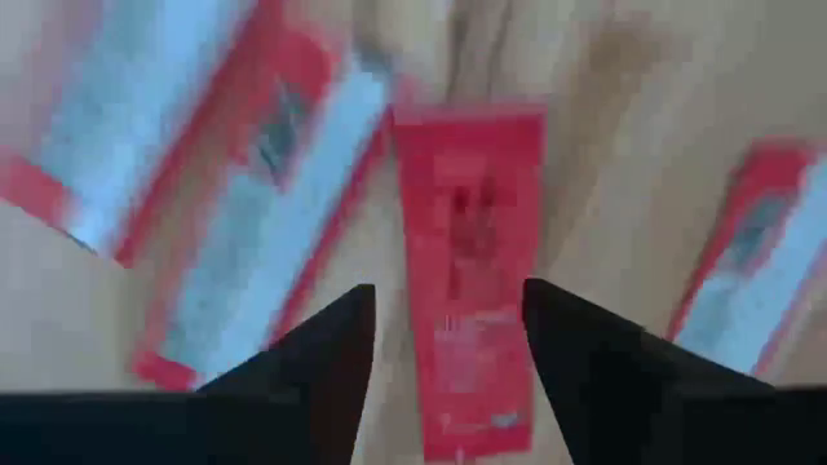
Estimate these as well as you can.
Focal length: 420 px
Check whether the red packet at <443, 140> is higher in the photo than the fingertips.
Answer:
Yes.
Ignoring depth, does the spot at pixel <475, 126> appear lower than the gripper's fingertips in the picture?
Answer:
No.
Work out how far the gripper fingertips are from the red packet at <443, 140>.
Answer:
43 mm.
